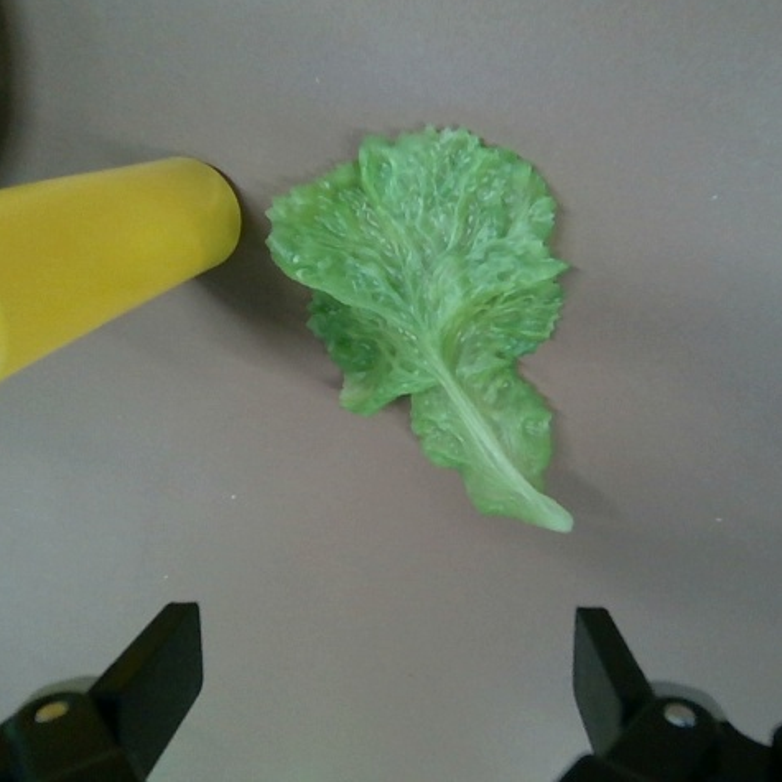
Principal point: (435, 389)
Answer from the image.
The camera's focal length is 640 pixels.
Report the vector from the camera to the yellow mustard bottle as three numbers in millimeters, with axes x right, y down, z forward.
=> (-106, -30, 160)
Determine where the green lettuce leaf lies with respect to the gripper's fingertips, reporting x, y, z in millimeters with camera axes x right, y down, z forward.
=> (4, -115, 84)
